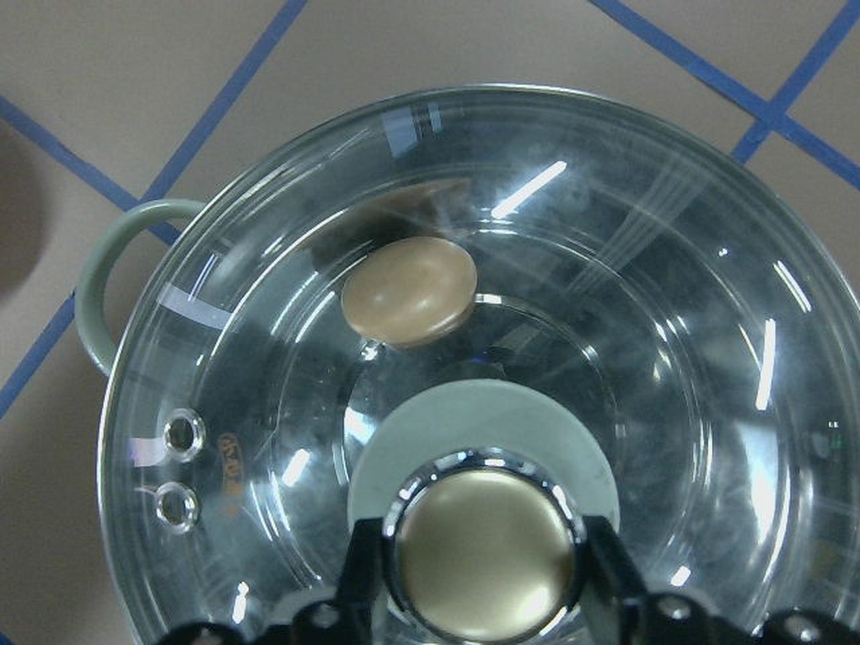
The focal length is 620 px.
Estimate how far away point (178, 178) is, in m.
0.339
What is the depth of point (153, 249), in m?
0.339
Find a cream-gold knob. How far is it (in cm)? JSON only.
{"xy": [480, 554], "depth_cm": 13.0}
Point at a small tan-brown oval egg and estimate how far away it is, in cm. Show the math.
Position in the image: (407, 290)
Endpoints: (345, 320), (475, 264)
Size in pixels = √((475 − 345)² + (320 − 264)²) = 142 px
Physical size ≈ 5.9 cm
Depth = focal length × physical size ÷ size in pixels = 620 × 5.9 ÷ 142 = 25.8 cm
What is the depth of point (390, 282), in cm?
25.3
